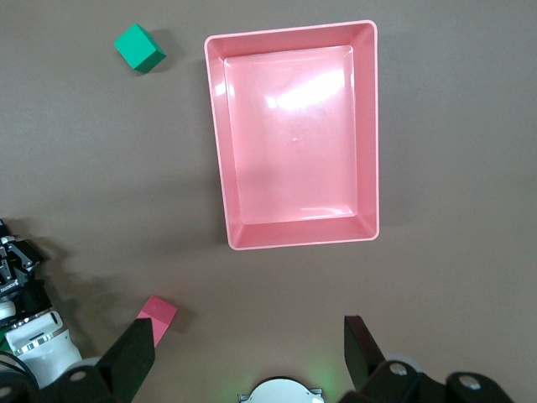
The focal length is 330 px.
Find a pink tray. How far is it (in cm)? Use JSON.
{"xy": [294, 91], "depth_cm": 55.4}
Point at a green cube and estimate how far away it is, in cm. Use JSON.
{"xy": [138, 48], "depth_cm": 49.9}
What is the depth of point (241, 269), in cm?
64.2
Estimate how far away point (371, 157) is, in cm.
50.5
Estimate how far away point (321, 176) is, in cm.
59.1
